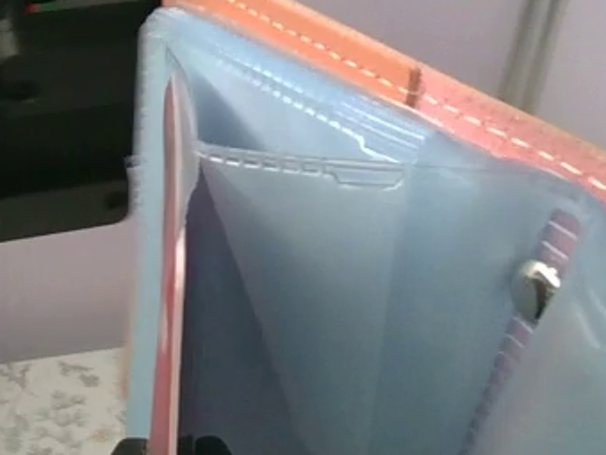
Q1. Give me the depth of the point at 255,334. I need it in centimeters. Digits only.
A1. 10.7

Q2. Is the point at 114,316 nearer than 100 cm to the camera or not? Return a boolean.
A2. True

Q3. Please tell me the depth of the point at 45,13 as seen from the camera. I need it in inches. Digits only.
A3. 6.6

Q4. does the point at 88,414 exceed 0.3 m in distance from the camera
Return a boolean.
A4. True

